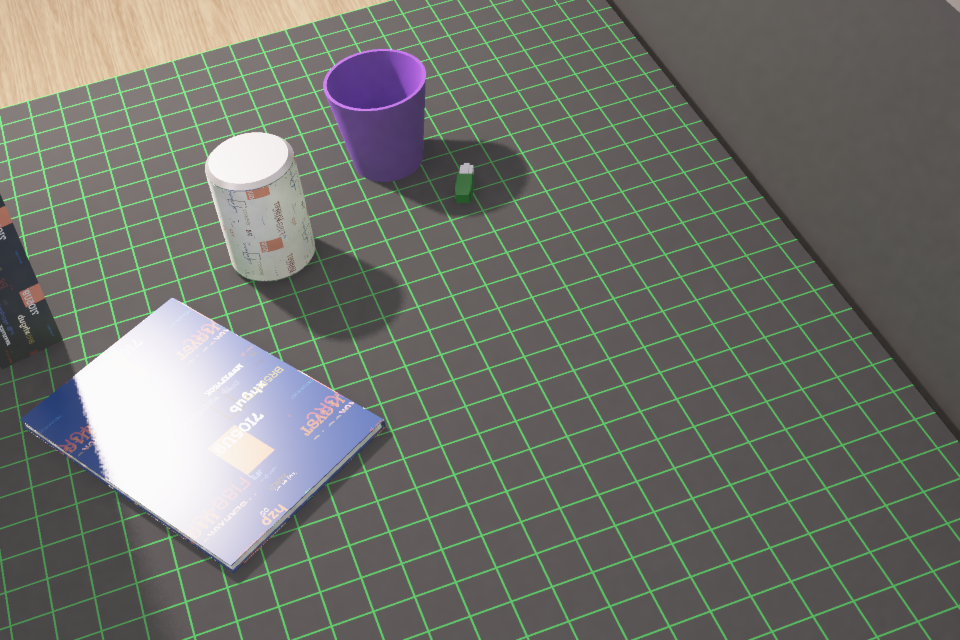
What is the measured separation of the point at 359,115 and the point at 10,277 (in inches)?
12.69

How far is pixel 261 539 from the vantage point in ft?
3.42

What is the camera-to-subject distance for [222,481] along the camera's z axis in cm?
107.7

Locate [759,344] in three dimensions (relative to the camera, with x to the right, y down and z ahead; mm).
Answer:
(220, 19, 1137)

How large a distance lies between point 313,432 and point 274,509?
0.247 feet

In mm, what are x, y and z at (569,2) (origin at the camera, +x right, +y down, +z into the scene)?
(93, -329, 1498)

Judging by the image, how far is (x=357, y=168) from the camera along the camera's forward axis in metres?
1.33

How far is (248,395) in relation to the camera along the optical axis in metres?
1.14

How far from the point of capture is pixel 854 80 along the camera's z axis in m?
1.07

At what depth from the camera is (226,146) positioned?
119.9 cm

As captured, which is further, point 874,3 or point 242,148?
point 242,148

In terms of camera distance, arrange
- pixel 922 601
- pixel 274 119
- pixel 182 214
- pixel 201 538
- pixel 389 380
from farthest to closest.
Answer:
pixel 274 119
pixel 182 214
pixel 389 380
pixel 201 538
pixel 922 601

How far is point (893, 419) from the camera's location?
3.516 feet

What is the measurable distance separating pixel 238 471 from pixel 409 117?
36.7 centimetres

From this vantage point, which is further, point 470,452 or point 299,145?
point 299,145

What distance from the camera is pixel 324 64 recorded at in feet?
4.79

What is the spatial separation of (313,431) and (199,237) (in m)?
0.28
